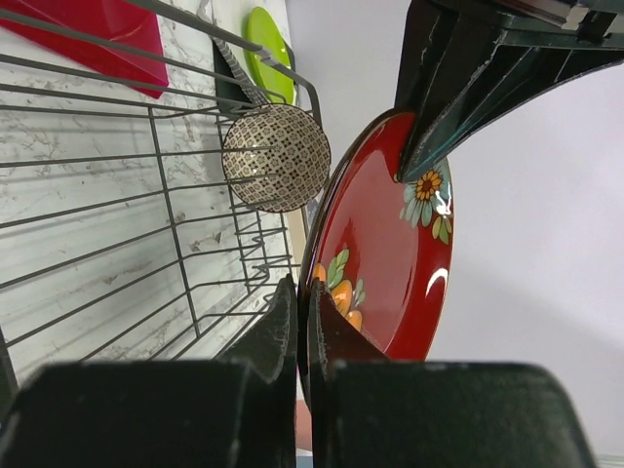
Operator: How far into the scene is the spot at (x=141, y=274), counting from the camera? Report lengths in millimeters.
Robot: 317 mm
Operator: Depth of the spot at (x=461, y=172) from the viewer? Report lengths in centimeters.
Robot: 70.1 cm
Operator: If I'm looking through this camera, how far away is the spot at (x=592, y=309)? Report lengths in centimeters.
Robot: 67.8 cm
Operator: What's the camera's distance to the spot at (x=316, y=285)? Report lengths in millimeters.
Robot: 132 mm
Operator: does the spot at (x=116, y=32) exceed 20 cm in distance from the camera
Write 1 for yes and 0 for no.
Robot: 1
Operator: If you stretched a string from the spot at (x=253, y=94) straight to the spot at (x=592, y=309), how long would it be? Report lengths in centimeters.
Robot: 68.9 cm
